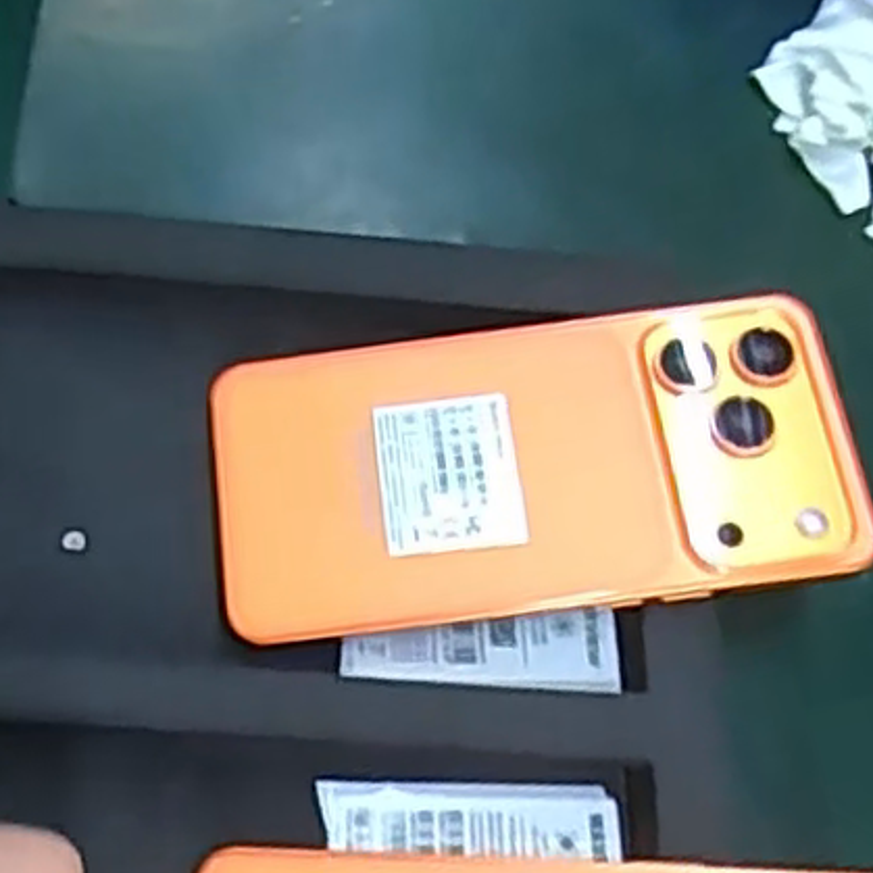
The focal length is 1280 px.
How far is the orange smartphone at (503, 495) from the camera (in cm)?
33.4
